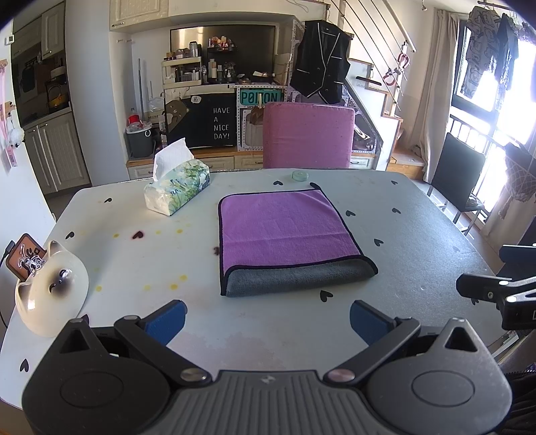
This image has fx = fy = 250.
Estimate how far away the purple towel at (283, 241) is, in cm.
55.4
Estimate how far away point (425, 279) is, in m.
0.465
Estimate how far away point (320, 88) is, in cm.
169.6
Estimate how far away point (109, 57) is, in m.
1.223
